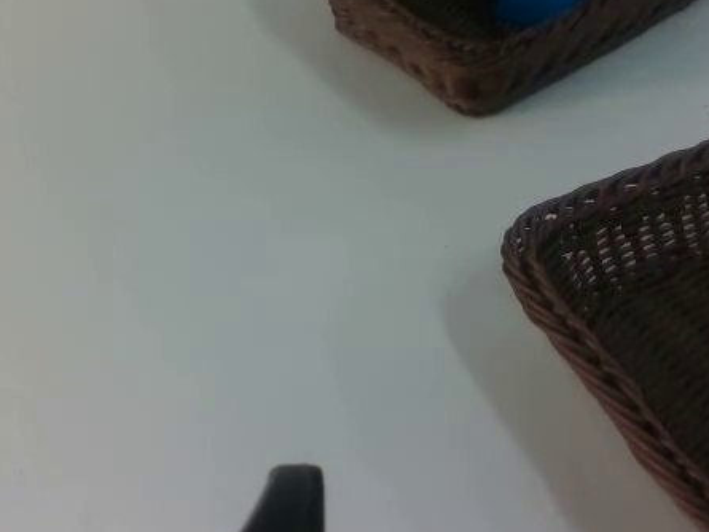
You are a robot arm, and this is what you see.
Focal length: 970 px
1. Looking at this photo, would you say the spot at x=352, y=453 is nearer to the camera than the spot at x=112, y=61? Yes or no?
yes
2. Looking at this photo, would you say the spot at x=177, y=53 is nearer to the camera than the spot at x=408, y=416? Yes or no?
no
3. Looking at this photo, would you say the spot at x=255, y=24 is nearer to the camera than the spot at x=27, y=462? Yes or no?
no
